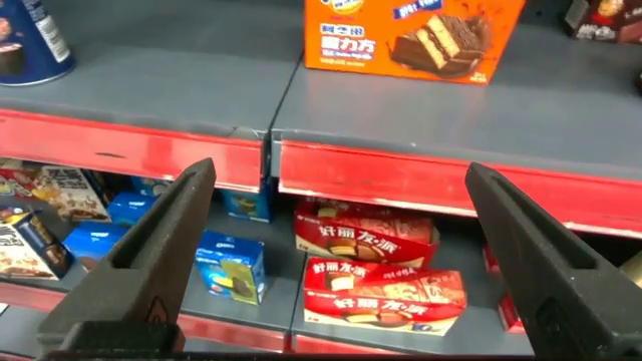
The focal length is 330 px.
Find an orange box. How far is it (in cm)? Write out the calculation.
Pixel: (422, 39)
Endpoints: (305, 42), (507, 42)
Span in the image = 507 − 305 = 202 px
Real span ≈ 15.4 cm
Depth = focal length × real span / span in the image = 330 × 15.4 / 202 = 25.2 cm
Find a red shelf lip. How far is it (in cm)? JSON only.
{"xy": [127, 149], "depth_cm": 23.5}
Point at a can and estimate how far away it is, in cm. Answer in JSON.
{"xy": [36, 58], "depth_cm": 25.4}
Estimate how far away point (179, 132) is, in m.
0.23
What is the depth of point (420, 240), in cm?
48.6
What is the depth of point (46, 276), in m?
0.53
